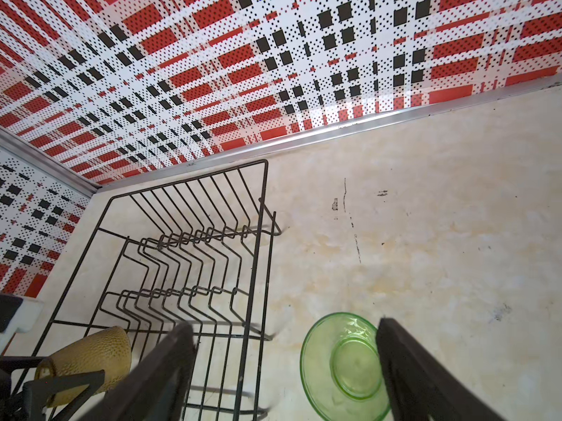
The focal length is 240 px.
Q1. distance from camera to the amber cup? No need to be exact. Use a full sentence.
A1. Along the camera's viewing axis, the amber cup is 30 cm out.

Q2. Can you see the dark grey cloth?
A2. no

